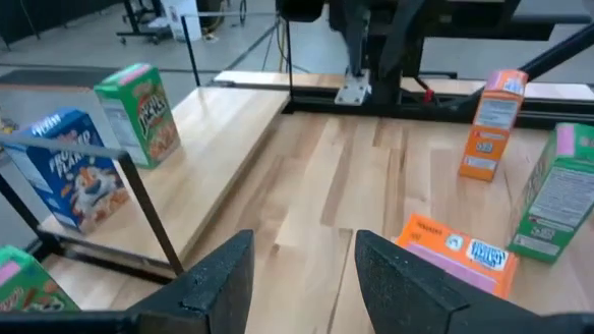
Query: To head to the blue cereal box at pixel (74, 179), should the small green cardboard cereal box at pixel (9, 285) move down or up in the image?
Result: Up.
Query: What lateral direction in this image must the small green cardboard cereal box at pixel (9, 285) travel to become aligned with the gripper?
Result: Right.
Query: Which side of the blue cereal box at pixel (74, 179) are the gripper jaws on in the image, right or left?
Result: Right.
